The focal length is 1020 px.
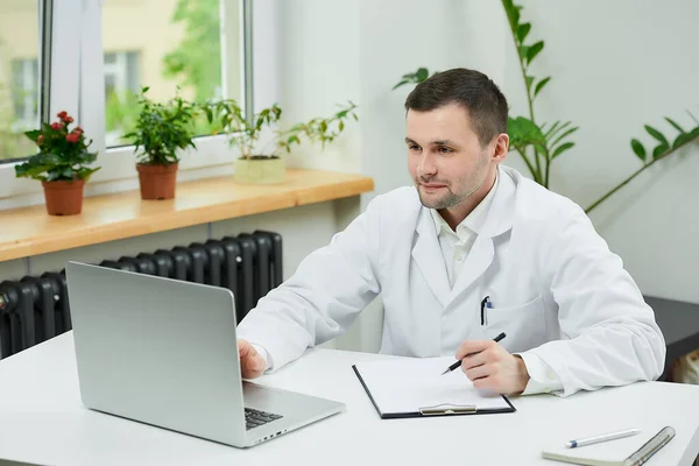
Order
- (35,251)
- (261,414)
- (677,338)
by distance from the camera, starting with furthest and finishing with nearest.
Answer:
1. (677,338)
2. (35,251)
3. (261,414)

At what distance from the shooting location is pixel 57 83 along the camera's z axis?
9.15 feet

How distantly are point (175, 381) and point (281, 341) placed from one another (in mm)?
396

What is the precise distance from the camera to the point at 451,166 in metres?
1.99

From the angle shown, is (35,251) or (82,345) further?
(35,251)

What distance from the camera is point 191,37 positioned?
3.15 m

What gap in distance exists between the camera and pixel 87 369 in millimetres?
1625

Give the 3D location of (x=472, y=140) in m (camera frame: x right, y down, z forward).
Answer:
(0.24, -0.18, 2.00)

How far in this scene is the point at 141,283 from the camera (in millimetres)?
1484

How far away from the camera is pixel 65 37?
2789 mm

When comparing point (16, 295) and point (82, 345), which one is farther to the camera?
point (16, 295)

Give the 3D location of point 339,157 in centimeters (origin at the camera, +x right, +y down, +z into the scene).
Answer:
(-3, -24, 329)

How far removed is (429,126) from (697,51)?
158 cm

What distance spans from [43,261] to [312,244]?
98 cm

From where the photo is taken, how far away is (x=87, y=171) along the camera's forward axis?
2598 millimetres

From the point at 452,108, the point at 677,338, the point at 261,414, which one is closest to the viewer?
the point at 261,414

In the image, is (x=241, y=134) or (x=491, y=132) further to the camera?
(x=241, y=134)

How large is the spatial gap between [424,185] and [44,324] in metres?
1.03

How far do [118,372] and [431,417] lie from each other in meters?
0.49

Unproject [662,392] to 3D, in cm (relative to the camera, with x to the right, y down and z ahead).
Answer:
(52, 26, 171)

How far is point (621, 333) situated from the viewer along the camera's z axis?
1757 millimetres

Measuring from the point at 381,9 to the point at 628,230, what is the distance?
1.11 meters

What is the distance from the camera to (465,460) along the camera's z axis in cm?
142
